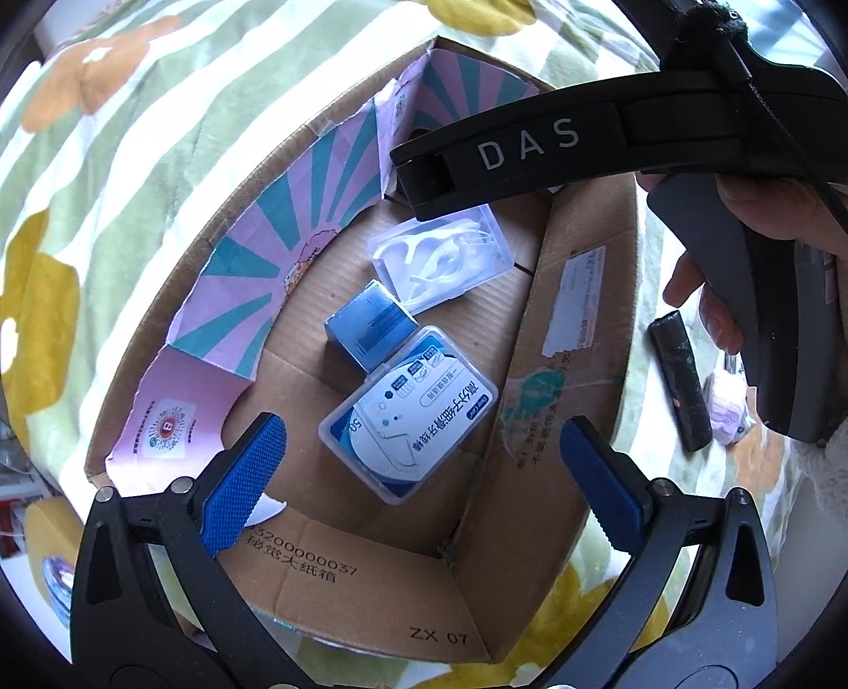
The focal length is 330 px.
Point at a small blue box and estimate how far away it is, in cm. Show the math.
Position in the image: (372, 326)
Opposite edges: (345, 350), (397, 302)
Size in the image = sqrt((397 - 345)^2 + (350 - 302)^2) = 71 px
True size: about 3.9 cm
Distance from the camera = focal length * true size / size in the image = 330 * 3.9 / 71 = 18.1 cm
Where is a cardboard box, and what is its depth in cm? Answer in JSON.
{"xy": [445, 575], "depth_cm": 14.9}
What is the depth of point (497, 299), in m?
0.236
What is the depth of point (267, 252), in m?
0.149
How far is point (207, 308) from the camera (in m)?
0.118
